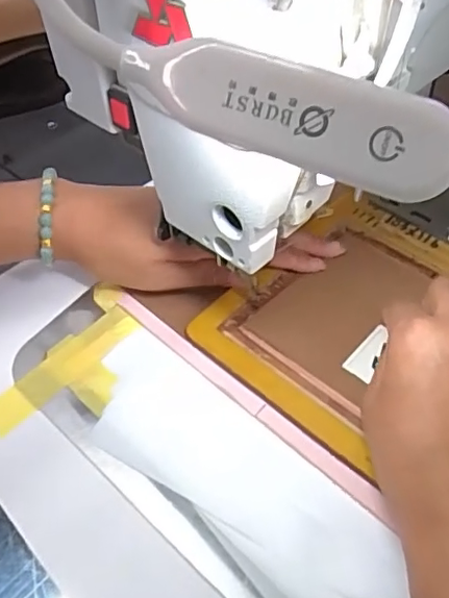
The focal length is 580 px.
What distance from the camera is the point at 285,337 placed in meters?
0.357

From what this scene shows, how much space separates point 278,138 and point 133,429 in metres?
0.204

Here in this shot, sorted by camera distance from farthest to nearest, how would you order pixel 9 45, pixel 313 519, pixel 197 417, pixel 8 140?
pixel 8 140 > pixel 9 45 > pixel 197 417 > pixel 313 519

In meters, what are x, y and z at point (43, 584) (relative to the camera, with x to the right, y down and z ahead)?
(-0.083, 0.130, 0.279)

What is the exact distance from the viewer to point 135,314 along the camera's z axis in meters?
0.374

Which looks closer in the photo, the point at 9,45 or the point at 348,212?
the point at 348,212

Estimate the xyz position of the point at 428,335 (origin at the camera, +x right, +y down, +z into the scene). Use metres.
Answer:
(0.093, 0.017, 0.266)

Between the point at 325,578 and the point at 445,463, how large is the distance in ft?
0.256

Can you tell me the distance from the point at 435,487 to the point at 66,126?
1.729 feet

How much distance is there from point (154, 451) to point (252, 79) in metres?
0.209

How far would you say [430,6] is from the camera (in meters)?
0.244

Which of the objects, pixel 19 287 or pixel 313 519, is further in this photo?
pixel 19 287

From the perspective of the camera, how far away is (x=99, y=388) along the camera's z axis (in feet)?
1.125

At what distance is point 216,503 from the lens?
295 millimetres

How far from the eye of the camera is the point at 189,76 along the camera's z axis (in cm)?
17.6

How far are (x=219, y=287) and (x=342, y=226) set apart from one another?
0.106 metres

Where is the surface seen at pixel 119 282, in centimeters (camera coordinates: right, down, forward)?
(-6.7, -1.1, 37.2)

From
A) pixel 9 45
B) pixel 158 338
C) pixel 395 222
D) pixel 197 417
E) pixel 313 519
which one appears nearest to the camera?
pixel 313 519

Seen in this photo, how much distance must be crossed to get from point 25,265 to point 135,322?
10.0cm

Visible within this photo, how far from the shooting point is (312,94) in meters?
0.164

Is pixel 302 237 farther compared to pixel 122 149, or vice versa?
pixel 122 149

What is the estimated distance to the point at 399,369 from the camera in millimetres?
270

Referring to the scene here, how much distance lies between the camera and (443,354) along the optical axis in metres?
0.261
